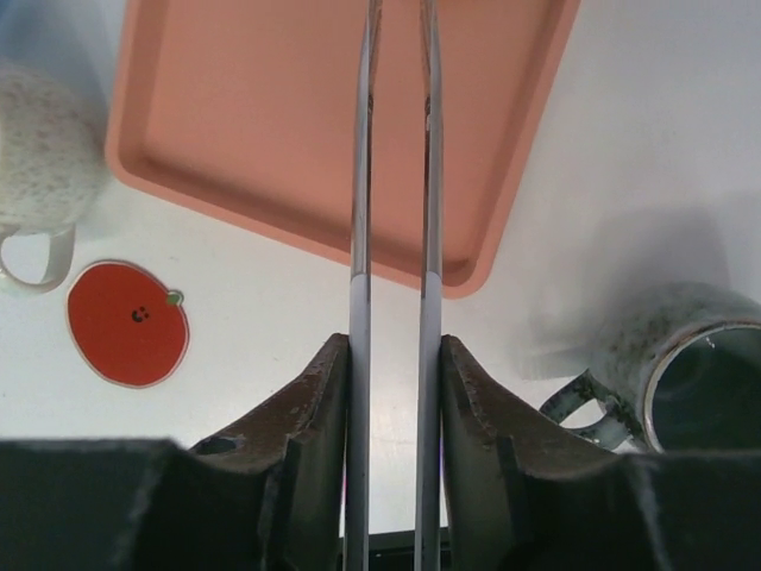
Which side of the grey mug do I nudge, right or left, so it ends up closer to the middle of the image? right
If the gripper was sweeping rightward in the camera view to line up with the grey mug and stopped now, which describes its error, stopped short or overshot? stopped short
